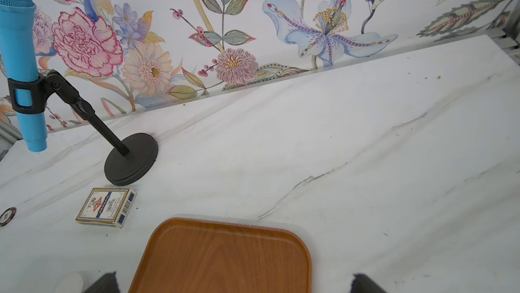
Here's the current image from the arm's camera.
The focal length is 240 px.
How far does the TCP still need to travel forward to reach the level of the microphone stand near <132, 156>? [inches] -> 13.6
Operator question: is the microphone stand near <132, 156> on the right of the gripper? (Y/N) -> N.
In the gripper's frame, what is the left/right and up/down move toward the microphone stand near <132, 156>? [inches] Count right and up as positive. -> (-7.8, -4.5)
